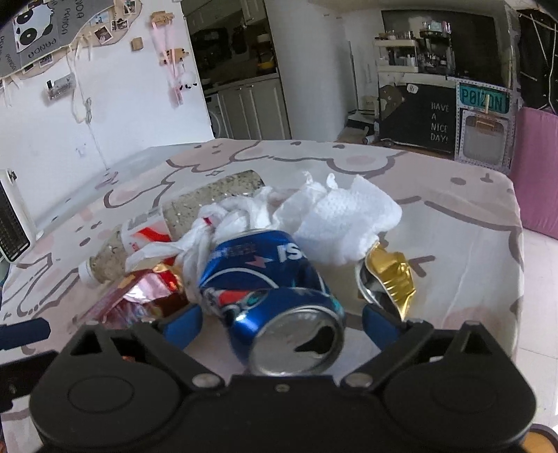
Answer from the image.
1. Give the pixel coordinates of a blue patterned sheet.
can't see any blue patterned sheet
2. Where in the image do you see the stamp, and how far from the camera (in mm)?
not in view
3. At which pixel can you see the crushed blue can, and how far away, in mm?
276,289, 125mm
